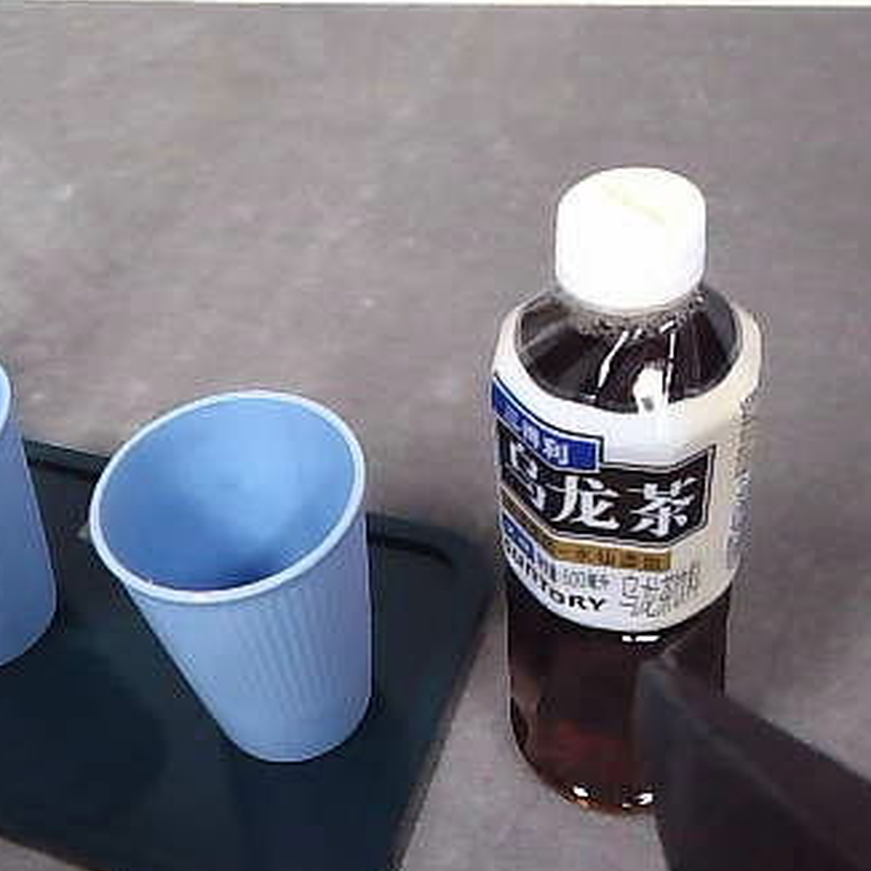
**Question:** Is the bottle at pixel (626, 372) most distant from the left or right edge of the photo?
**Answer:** left

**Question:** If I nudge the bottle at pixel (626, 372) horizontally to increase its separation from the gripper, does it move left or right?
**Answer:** right

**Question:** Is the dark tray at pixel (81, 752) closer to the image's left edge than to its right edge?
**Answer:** yes

